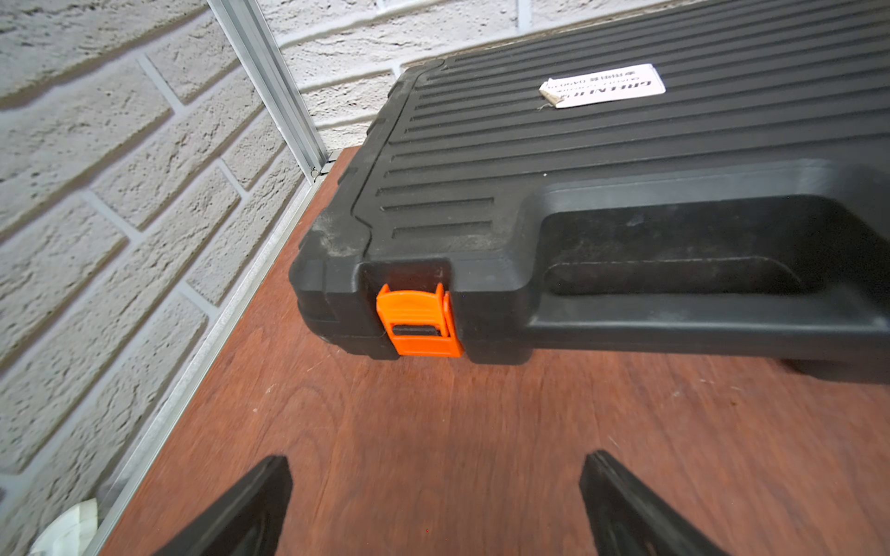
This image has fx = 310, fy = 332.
Operator: hand lined up w/ the black toolcase located at (577, 193) to within 3.9 cm? Return a boolean.
Robot: false
Operator: How far is it, along the gripper's heading, from the fingertips to the black toolcase located at (577, 193)? Roughly is fine.
Robot: Along where the gripper points, the separation between its tips and the black toolcase located at (577, 193) is 8 cm.
